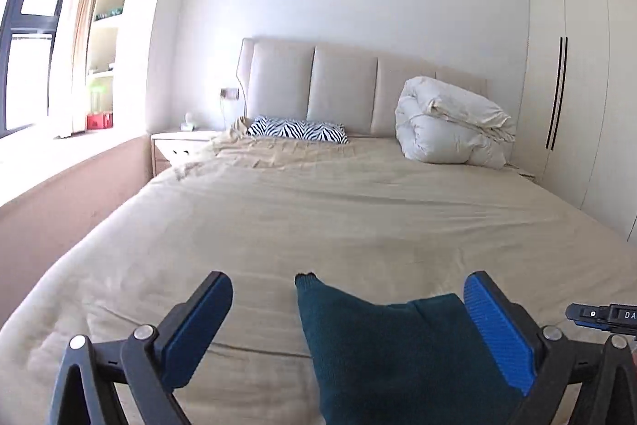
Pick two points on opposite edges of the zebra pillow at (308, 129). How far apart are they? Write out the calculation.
Actual span ≈ 57.5 cm
Endpoints: (251, 125), (345, 133)
Span in the image = sqrt((345 - 251)^2 + (133 - 125)^2) = 94 px
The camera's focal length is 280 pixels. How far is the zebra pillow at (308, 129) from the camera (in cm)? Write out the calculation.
Depth = focal length * actual span / span in the image = 280 * 57.5 / 94 = 171.3 cm
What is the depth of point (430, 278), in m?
0.489
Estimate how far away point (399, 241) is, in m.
0.605
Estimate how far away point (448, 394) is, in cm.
23.0
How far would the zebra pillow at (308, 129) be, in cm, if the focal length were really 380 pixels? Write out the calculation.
Depth = focal length * actual span / span in the image = 380 * 57.5 / 94 = 232.4 cm
